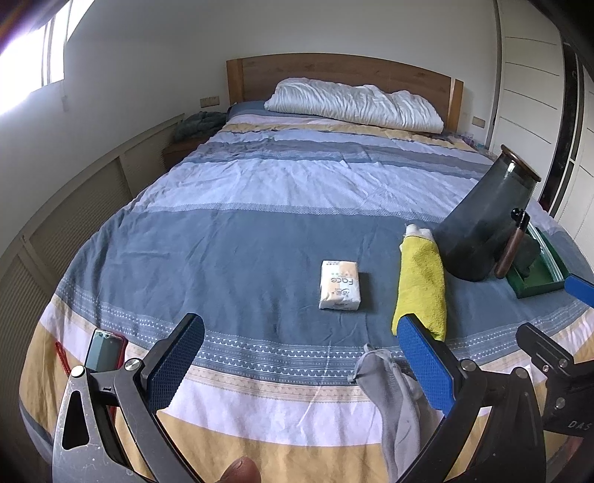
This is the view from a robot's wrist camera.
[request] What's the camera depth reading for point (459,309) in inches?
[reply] 11
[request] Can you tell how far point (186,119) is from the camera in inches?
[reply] 57
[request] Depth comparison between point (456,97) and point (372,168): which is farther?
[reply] point (456,97)
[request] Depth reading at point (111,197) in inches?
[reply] 38
